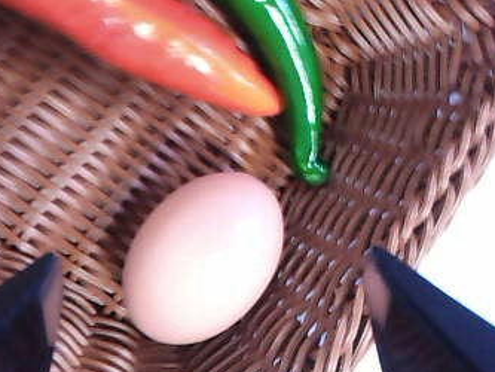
The egg is approximately 59 millimetres in width.
